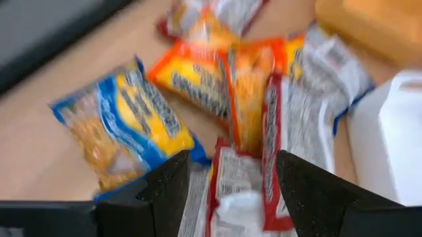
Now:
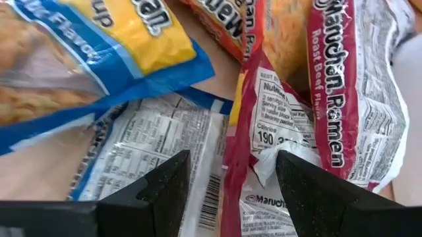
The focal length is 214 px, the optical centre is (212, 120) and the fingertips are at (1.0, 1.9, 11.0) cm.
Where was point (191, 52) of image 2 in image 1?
[192, 143]
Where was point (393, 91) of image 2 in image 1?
[321, 152]
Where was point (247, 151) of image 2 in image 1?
[214, 198]
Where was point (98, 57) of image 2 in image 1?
[145, 152]
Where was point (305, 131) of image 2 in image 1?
[255, 181]
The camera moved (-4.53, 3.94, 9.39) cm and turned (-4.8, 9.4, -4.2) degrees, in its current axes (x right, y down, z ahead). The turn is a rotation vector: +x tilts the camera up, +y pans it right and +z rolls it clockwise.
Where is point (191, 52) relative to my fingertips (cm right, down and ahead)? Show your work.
Same point in image 1: (192, 143)
Lens distortion: small
With the camera's turn undone = (192, 143) rotated by (4.8, -9.4, 4.2) degrees = (155, 123)
Shift in y = 123 − 52 = 71 px
Pixels from centre = 123 − 120 = 3 px
Depth = (focal length × move down − pixels from centre × move ahead) / shift = (214 × 3.94 − 3 × 9.39) / 71 = (843.16 − 28.17) / 71 = 814.99 / 71 = 11.5 cm
Right of the camera = (x − centre x) × depth / focal length = (191 − 212) × 11.5 / 214 = -1.1 cm
Down from the camera = (y − centre y) × depth / focal length = (52 − 120) × 11.5 / 214 = -3.7 cm
Offset = (right, down, depth) − fingertips = (-1.1, -3.7, 11.5) − (1.0, 1.9, 11.0) = (-2.1, -5.6, 0.5) cm
Between the fingers? no
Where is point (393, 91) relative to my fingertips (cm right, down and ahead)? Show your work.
Same point in image 1: (321, 152)
Lens distortion: small
With the camera's turn undone = (321, 152) rotated by (4.8, -9.4, 4.2) degrees = (277, 138)
Shift in x = 277 − 393 = -116 px
Pixels from centre = 277 − 212 = 65 px
Depth = (focal length × move right − pixels from centre × move ahead) / shift = (214 × (-4.53) − 65 × 9.39) / (-116) = (-969.42 − 610.35) / (-116) = -1579.77 / (-116) = 13.6 cm
Right of the camera ≈ 11.7 cm
Down from the camera ≈ -1.9 cm
Offset = (right, down, depth) − fingertips = (11.7, -1.9, 13.6) − (1.0, 1.9, 11.0) = (10.7, -3.8, 2.6) cm
Between the fingers? no
